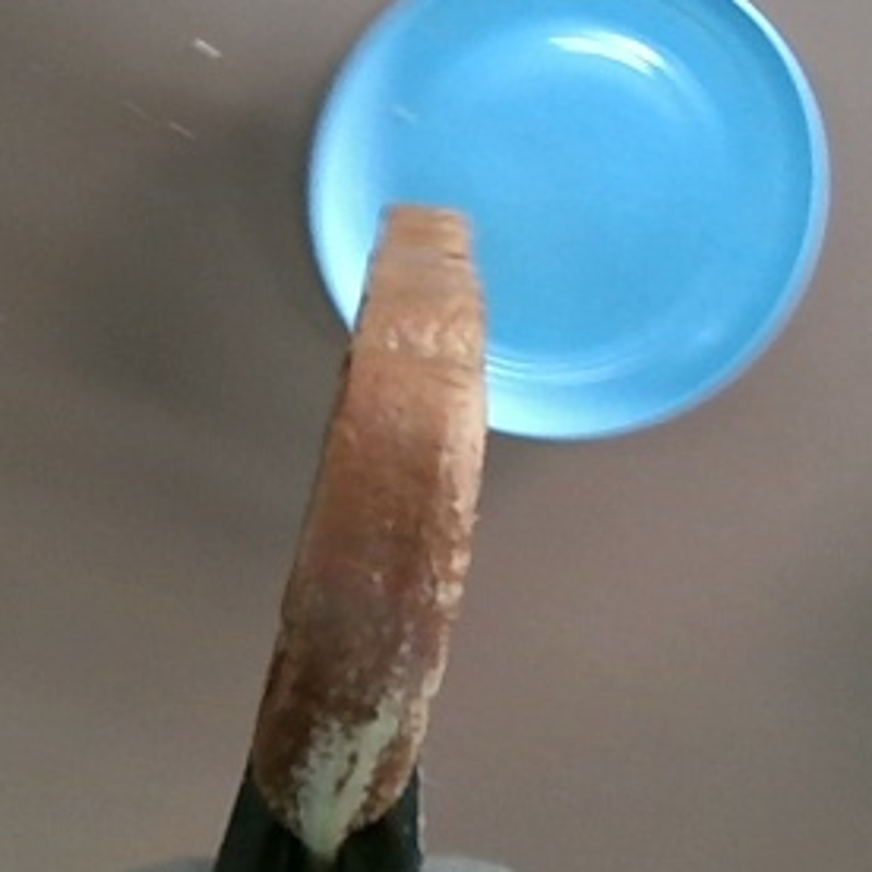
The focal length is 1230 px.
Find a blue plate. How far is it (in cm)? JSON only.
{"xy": [576, 93], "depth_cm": 47.5}
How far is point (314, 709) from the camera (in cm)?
12.4
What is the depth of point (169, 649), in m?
0.570
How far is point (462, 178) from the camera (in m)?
0.486
